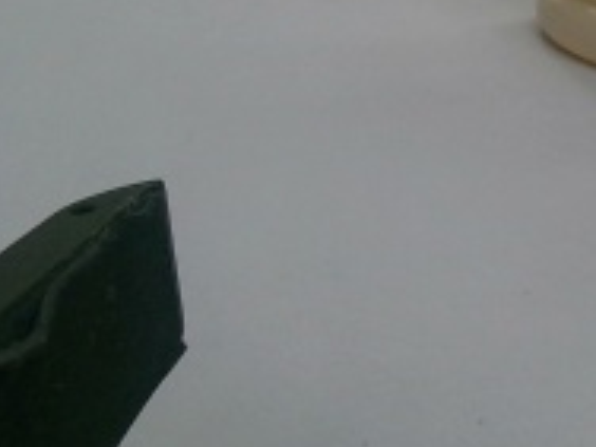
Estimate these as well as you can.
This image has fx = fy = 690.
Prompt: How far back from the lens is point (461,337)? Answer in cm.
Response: 19.1 centimetres

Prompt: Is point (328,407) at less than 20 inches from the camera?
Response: yes

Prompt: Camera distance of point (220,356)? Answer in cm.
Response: 18.5 centimetres

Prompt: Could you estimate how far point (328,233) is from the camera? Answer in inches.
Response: 8.9 inches

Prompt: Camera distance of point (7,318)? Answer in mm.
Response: 67 millimetres

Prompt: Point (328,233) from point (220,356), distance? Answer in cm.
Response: 5.9 centimetres

